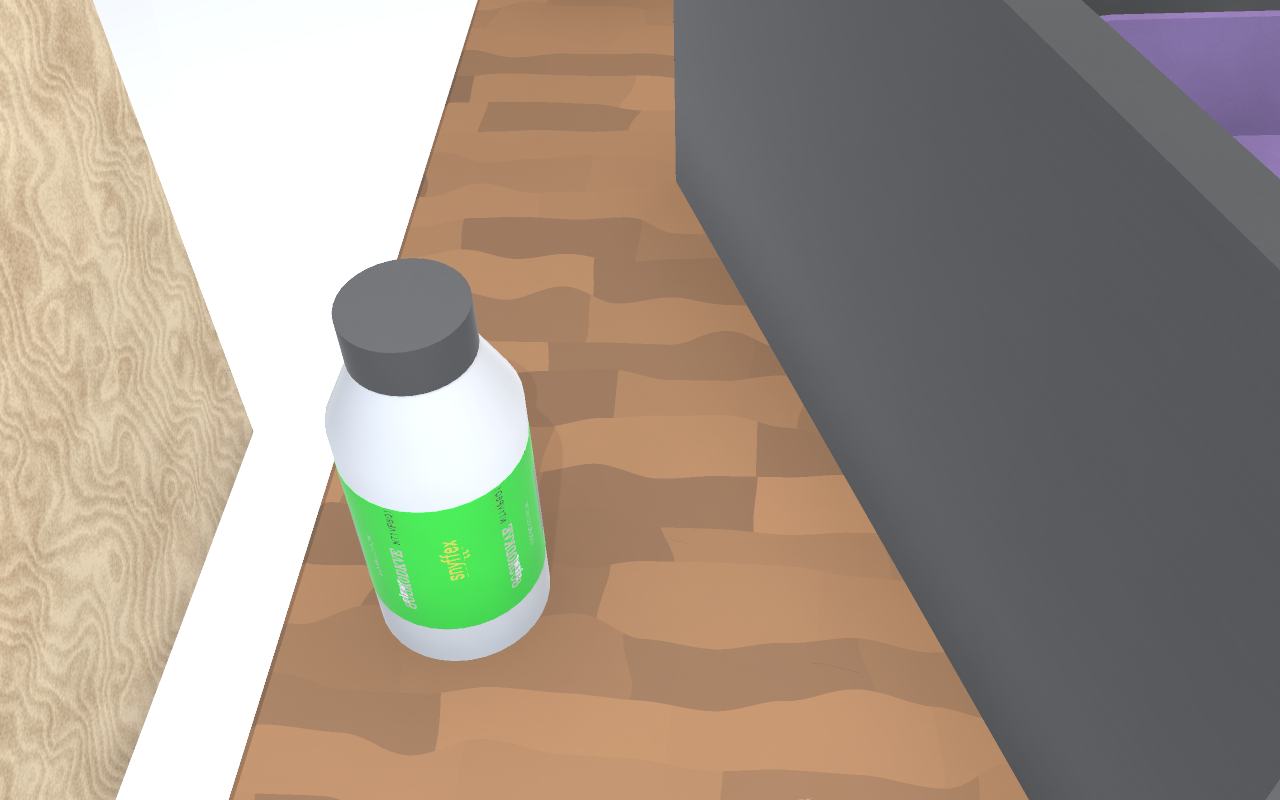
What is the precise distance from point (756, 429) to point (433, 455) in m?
0.134

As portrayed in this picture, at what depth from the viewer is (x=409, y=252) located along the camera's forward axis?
0.451 m

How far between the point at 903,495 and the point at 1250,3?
0.280m

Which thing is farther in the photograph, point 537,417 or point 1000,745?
point 537,417

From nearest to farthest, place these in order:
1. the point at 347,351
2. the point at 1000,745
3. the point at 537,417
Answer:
the point at 347,351 → the point at 1000,745 → the point at 537,417

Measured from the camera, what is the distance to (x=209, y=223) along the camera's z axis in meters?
1.437

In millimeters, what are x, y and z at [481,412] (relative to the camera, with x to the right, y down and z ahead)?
(-35, 3, 286)

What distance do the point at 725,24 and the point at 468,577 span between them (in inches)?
7.04

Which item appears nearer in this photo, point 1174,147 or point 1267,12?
point 1174,147

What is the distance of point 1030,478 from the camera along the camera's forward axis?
26.5cm

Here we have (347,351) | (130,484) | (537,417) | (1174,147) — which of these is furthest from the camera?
(130,484)

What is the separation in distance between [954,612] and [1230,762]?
0.104 m

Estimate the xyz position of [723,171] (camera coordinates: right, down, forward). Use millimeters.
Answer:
(27, -73, 415)

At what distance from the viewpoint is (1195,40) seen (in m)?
0.444

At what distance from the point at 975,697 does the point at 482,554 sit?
0.128 meters

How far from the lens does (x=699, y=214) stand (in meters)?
0.455

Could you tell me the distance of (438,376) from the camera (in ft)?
0.900

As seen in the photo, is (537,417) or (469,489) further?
(537,417)

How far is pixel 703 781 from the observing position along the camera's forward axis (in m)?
0.312

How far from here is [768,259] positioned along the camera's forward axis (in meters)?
0.393

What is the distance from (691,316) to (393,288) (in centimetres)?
16.0

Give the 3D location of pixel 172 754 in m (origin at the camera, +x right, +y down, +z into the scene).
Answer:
(-0.359, 0.272, 0.992)

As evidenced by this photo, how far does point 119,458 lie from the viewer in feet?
3.135
